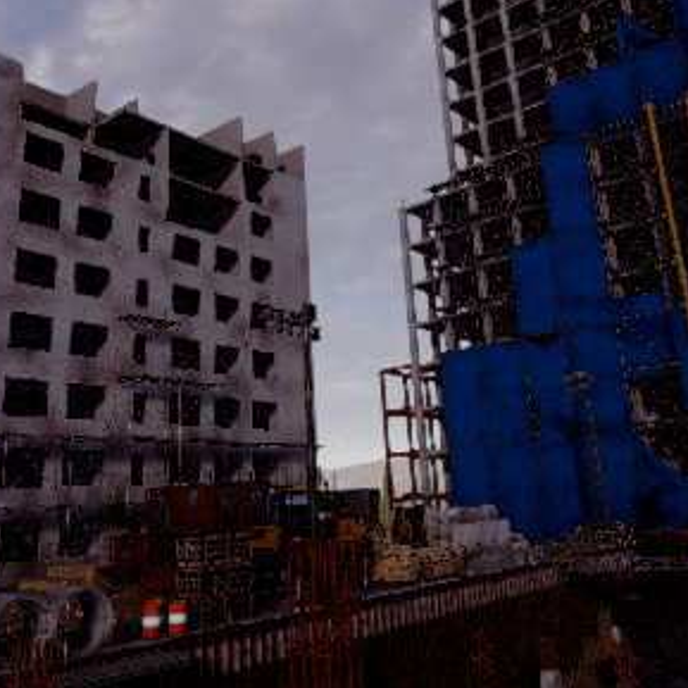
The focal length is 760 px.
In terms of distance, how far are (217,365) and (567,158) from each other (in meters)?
34.0

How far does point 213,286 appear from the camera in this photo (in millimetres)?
59136

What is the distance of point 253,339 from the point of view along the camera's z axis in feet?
202

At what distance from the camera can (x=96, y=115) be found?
62.6 meters

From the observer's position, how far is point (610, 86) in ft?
214

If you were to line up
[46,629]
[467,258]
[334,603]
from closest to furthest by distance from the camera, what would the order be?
[334,603] < [46,629] < [467,258]

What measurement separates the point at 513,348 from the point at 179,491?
30.7 meters

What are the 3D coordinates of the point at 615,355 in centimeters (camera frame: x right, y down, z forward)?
(2088, 69, 5885)

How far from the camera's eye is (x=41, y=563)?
149 feet

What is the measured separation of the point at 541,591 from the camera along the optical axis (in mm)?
41242

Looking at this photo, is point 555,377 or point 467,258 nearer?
point 555,377

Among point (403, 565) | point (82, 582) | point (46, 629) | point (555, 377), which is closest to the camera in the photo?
point (46, 629)

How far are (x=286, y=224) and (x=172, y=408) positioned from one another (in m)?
18.5

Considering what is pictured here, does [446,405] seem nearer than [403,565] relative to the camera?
No

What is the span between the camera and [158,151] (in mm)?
58242

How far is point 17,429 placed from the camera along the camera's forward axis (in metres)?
45.3

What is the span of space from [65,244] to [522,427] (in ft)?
124

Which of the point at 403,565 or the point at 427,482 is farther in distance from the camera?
the point at 427,482

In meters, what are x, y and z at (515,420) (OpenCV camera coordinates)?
(14.11, 5.98, 63.59)

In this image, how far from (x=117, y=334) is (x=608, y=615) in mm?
35408

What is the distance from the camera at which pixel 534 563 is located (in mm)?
41785

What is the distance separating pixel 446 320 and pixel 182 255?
24.7 meters

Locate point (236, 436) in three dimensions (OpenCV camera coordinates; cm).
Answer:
(-804, 672, 5867)
